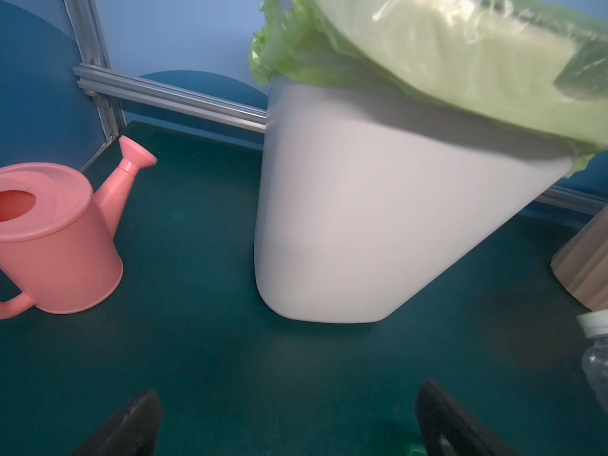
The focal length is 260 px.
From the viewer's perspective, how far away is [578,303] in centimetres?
51.5

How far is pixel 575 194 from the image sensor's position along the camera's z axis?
62.3 centimetres

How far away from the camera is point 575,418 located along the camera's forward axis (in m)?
0.35

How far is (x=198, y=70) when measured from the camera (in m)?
0.48

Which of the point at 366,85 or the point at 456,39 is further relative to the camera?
the point at 366,85

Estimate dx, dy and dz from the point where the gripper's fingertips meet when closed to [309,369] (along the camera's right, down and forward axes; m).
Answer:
(0.014, 0.094, 0.197)

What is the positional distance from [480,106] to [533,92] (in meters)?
0.02

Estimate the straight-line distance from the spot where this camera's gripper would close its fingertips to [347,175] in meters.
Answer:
0.12

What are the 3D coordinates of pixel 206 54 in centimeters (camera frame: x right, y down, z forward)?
(-17.3, -28.0, 46.2)

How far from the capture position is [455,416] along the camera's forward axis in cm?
7.4

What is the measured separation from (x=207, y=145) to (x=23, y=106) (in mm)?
262

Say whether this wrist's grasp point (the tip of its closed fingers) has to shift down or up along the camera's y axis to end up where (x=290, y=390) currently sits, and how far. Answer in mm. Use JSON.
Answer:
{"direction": "down", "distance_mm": 106}

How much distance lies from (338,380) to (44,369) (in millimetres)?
298

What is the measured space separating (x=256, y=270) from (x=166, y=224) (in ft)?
0.52

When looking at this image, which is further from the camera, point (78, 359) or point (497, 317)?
point (497, 317)

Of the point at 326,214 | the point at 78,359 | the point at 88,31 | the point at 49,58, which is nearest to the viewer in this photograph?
the point at 326,214

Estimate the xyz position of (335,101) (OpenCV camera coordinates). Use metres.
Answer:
(0.015, -0.060, 0.140)

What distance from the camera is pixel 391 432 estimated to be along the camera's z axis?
10.53 inches

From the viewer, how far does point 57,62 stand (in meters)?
0.38

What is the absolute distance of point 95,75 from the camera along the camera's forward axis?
0.42m

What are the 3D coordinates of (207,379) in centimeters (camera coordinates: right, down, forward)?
(-10.1, 14.8, 24.7)

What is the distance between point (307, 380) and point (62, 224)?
0.27 m

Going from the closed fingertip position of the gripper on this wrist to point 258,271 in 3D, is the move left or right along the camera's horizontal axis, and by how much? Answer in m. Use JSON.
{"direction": "left", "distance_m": 0.047}

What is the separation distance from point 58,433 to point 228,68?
52.3 centimetres

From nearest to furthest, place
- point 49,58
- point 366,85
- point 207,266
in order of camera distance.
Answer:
point 366,85 < point 207,266 < point 49,58

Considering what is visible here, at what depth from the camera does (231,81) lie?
489mm

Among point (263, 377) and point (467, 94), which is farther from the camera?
point (263, 377)
